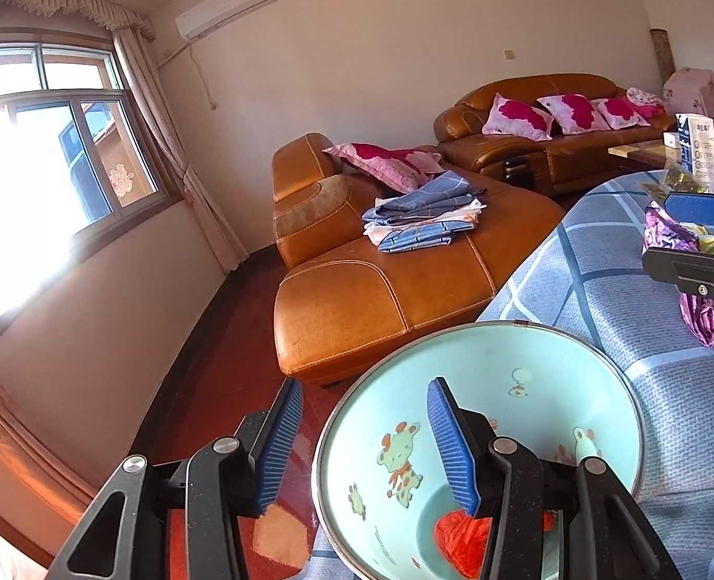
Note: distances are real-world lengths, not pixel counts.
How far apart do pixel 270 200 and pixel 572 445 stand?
2.675 m

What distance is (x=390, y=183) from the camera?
139.0 centimetres

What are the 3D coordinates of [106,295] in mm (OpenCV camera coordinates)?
(-1235, 8, 1227)

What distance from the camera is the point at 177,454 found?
1.085m

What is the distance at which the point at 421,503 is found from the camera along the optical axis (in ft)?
1.030

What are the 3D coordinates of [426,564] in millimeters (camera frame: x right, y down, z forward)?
(75, 299, 249)

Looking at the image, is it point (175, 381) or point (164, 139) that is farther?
point (164, 139)

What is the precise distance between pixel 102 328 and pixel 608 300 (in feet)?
5.522

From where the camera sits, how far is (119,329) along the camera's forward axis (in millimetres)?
1247

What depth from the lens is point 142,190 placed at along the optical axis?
1.926 meters

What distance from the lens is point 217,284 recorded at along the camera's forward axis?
231.9cm

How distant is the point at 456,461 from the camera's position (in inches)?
3.05

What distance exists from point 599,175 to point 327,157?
5.548ft

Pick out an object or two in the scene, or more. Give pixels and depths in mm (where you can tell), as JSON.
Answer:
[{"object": "basin", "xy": [482, 360], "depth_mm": 265}, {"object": "table", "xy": [700, 432]}]

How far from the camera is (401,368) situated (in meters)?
0.258

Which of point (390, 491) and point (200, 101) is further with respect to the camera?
point (200, 101)

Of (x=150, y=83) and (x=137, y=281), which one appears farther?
(x=150, y=83)

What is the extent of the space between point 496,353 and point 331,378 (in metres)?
0.680
